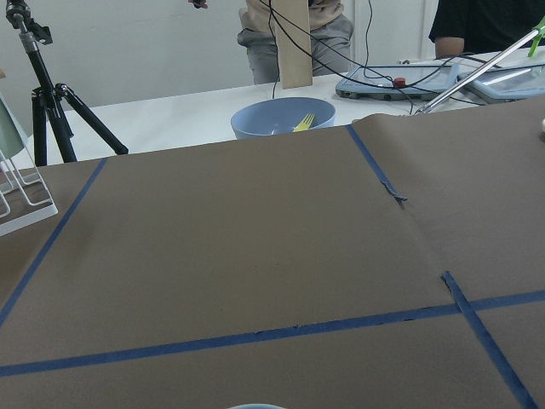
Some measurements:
How far off is the surface at <355, 128> from whoever took this picture? (in centimetres) Answer: 62.6
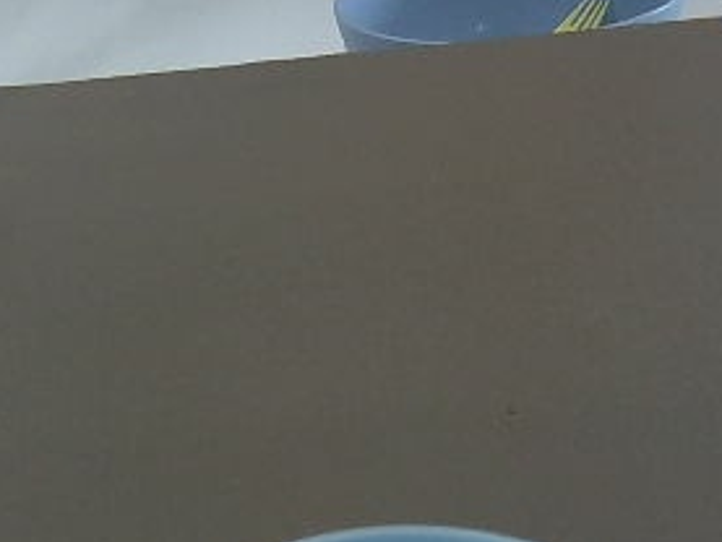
How far off is the surface at <650, 313> from whoever took this picture? (in centimetres) Answer: 36.9
